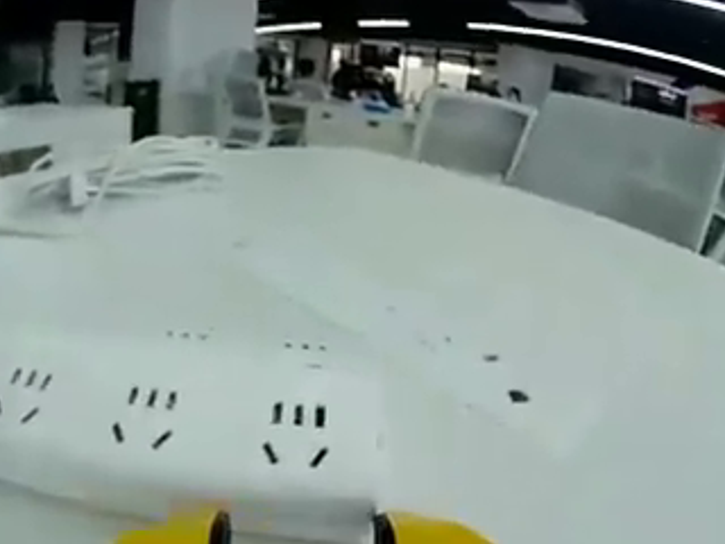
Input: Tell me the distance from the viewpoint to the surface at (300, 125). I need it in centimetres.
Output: approx. 308.3 cm
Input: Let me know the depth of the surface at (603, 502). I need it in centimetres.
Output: approx. 15.5 cm
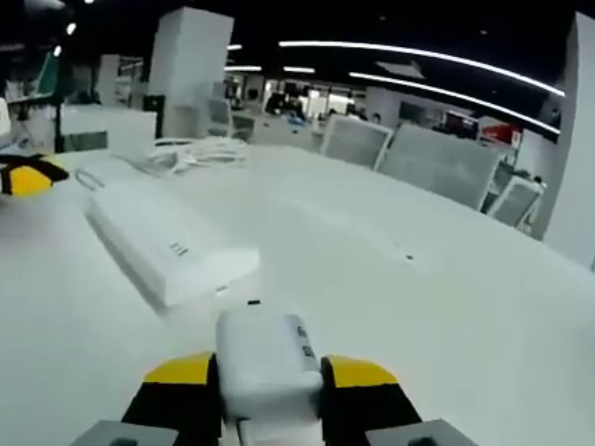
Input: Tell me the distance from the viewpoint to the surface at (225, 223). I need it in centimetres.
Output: approx. 33.5 cm
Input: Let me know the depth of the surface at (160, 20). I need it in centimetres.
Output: approx. 400.8 cm
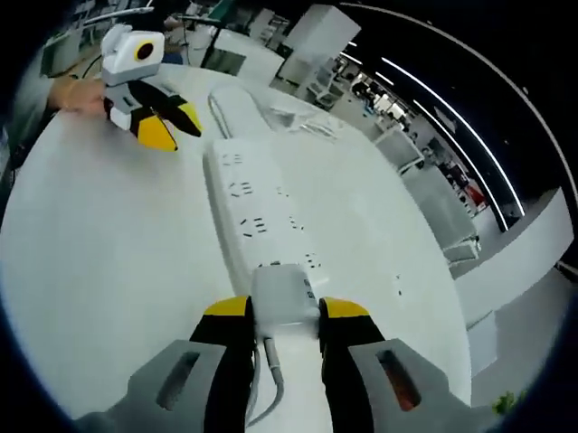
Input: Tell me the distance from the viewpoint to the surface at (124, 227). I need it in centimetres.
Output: approx. 12.5 cm
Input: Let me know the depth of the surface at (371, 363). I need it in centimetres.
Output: approx. 4.6 cm
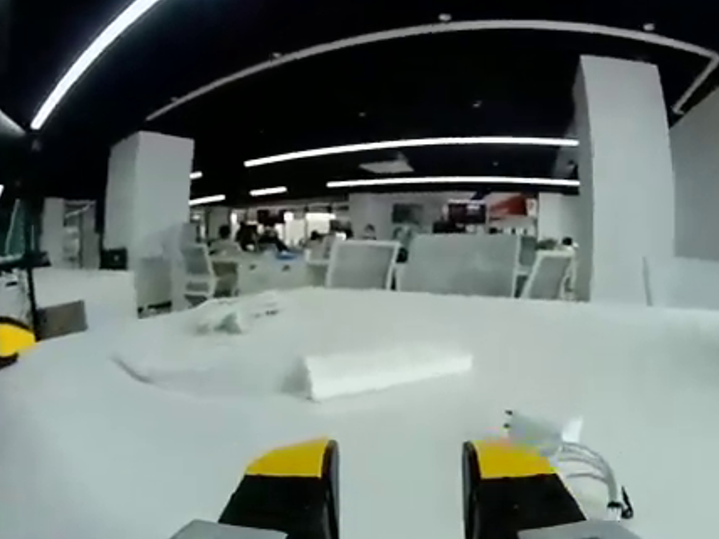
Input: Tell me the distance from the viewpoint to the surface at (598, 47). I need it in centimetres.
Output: approx. 197.7 cm
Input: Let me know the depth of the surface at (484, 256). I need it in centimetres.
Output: approx. 119.2 cm
